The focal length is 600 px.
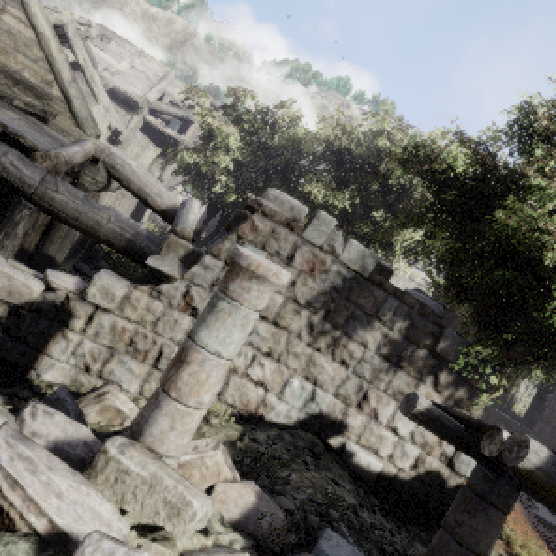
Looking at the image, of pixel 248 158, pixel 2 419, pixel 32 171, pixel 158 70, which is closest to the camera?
pixel 2 419

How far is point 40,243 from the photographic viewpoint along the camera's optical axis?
11.6 metres

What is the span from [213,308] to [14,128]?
19.6 ft

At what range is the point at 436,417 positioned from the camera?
6860 mm

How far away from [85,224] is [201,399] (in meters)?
5.06

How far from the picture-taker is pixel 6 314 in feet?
25.0

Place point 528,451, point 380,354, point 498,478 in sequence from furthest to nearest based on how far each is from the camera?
point 380,354
point 498,478
point 528,451

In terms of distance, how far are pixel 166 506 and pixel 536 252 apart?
224 inches

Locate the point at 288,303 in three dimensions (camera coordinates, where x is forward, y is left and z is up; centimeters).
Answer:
(847, -16, -32)

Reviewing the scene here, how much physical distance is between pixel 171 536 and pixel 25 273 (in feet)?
13.7

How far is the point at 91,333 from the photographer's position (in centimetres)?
789

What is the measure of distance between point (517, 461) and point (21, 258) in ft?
31.6

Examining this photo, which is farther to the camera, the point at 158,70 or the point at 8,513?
the point at 158,70

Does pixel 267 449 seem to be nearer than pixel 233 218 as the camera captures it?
Yes

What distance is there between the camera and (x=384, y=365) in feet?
29.3

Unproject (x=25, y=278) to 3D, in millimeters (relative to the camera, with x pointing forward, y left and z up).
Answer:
(7537, 3113, 18)

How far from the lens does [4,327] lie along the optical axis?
25.0 ft

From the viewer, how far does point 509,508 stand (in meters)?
6.49

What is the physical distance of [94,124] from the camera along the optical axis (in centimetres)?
1172

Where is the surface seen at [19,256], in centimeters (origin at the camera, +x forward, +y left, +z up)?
(1159, 491, 46)

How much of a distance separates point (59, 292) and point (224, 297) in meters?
3.11

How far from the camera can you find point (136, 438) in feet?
18.4

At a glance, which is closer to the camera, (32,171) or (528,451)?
(528,451)
